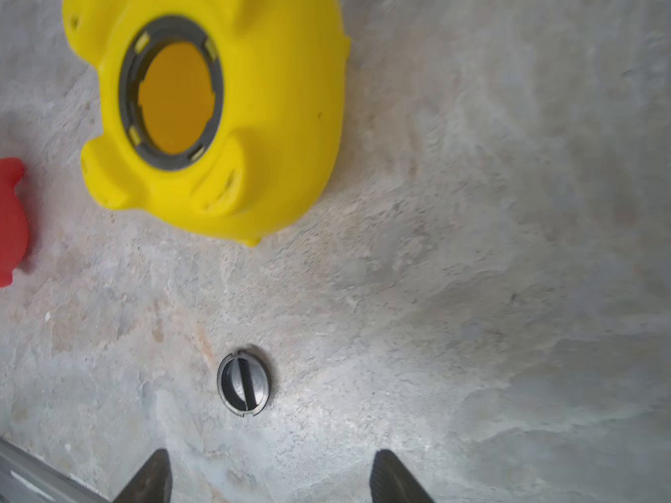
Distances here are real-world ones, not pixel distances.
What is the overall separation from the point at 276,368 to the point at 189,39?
15.8cm

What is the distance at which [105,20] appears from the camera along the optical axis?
10.2 cm

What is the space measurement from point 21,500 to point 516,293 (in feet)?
1.47

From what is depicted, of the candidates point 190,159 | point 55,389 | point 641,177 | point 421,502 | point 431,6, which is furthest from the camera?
point 55,389

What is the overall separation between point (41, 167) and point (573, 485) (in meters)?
0.42

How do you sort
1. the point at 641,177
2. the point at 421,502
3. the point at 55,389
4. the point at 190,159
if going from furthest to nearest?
the point at 55,389 > the point at 641,177 > the point at 190,159 > the point at 421,502

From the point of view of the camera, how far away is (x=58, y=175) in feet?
0.85

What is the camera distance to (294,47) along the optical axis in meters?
0.10

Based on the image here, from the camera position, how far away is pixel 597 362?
15.6 cm

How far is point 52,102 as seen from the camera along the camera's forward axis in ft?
0.87

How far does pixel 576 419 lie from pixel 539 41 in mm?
150

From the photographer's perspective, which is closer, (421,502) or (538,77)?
(421,502)

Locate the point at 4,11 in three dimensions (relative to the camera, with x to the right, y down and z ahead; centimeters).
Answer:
(-33.3, -22.9, 29.2)

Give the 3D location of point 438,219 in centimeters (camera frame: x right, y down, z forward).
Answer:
(4.7, -1.4, 17.5)

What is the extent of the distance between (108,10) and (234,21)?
48mm

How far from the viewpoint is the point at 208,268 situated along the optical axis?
211 mm

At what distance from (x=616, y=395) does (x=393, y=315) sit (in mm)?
88

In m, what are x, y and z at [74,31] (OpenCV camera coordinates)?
(-0.087, -0.069, 0.101)

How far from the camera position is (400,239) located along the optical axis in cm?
17.8

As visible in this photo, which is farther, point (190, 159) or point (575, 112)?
point (575, 112)

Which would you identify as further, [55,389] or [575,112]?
[55,389]

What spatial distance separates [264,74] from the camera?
0.10 metres

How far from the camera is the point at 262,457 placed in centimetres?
19.4
